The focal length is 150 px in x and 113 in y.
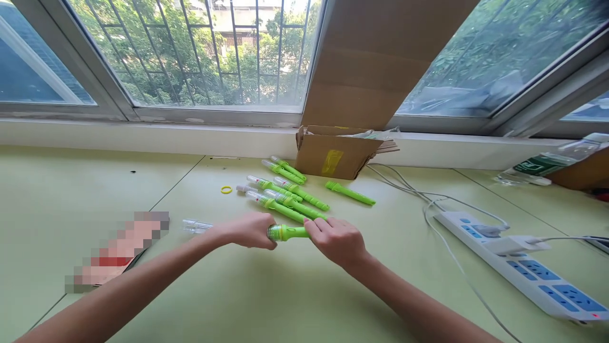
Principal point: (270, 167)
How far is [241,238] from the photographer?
21.7cm

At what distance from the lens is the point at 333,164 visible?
1.541 ft

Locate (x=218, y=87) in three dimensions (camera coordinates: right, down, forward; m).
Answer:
(-1.625, -3.342, 4.652)

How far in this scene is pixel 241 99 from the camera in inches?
201.33

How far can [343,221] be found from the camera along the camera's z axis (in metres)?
0.263

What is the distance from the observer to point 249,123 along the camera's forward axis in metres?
0.565

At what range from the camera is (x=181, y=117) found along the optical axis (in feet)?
1.869

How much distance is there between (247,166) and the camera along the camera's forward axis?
552 mm

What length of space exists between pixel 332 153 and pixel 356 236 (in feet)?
0.984

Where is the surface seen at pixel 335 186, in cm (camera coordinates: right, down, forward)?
(19.3, 7.2, 44.2)

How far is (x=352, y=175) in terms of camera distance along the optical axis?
0.486 meters

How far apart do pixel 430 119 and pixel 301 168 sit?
1.836 ft

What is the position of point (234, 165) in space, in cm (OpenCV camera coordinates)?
(-13.7, -1.4, 56.2)

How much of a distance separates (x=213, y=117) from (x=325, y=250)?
60.6 centimetres

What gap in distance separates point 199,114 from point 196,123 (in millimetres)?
57

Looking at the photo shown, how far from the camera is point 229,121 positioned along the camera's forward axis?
561 millimetres
